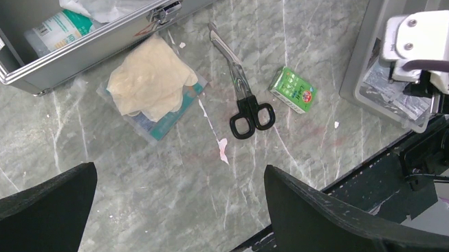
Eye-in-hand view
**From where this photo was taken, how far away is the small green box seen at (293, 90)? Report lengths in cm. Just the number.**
36.7

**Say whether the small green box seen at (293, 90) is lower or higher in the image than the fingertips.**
higher

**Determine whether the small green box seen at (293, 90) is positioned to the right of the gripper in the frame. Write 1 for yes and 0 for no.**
1

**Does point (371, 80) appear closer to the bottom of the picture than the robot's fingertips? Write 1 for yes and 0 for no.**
0

